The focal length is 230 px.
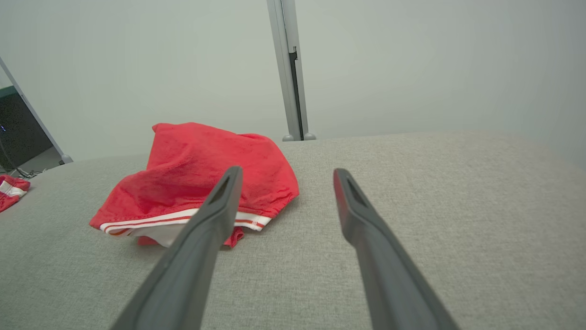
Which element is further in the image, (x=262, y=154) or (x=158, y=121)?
(x=158, y=121)

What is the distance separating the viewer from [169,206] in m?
0.24

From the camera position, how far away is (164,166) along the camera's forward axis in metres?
0.22

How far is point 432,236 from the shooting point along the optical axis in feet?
0.74

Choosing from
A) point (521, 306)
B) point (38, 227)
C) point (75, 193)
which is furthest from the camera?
point (75, 193)

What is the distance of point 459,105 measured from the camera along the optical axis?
636 mm

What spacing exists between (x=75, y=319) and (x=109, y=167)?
0.37 meters

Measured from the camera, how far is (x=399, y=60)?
0.60m

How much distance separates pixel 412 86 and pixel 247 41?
468mm

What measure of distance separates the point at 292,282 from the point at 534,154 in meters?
0.39

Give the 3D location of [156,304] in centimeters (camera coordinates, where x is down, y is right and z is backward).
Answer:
(3.3, -3.3, -5.4)

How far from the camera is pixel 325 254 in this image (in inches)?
8.79

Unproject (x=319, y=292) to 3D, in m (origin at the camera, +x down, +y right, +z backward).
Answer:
(0.107, 0.022, -0.195)

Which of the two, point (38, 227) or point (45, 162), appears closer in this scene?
point (38, 227)

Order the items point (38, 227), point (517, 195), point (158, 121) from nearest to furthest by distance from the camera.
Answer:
1. point (517, 195)
2. point (38, 227)
3. point (158, 121)

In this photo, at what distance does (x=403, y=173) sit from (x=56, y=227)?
496mm

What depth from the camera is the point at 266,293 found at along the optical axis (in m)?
0.20

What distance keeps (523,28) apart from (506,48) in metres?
0.05

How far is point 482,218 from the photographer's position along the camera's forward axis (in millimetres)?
237

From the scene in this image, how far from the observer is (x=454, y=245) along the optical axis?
0.705ft

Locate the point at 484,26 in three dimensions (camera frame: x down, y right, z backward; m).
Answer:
(-0.332, 0.458, -0.528)

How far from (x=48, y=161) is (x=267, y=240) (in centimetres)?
210.6

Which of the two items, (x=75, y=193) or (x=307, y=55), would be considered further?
(x=307, y=55)
